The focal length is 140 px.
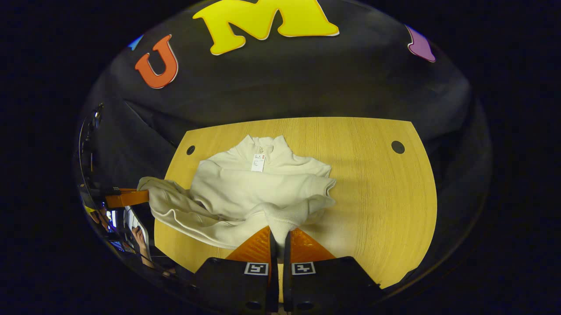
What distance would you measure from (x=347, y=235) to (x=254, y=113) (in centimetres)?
57.5

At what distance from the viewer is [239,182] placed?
0.404 meters

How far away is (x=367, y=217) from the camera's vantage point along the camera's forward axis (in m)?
0.292

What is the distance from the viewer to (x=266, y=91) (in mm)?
417

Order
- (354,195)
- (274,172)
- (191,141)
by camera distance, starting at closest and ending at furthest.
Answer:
1. (354,195)
2. (274,172)
3. (191,141)

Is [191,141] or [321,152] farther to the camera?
[191,141]

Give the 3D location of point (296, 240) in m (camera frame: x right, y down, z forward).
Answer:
(0.013, 0.080, 0.106)

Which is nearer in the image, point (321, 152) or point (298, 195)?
point (298, 195)

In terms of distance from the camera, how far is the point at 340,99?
40.1 centimetres

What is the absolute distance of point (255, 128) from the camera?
0.556 meters

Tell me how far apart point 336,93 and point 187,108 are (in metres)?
0.622

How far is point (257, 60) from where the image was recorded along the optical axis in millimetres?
297

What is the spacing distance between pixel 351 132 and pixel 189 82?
63.7 centimetres

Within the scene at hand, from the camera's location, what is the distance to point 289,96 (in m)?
0.431

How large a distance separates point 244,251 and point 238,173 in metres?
0.358

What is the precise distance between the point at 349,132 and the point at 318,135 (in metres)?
0.115

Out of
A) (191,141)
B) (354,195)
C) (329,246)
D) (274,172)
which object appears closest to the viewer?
(329,246)

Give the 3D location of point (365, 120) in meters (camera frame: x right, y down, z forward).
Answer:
(0.338, -0.186, 0.466)

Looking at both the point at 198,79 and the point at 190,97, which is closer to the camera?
the point at 198,79

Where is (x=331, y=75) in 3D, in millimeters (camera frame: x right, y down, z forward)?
(148, -283, 319)

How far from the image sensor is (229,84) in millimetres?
392

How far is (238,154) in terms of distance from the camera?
0.480 m

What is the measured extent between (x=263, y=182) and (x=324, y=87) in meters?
0.380
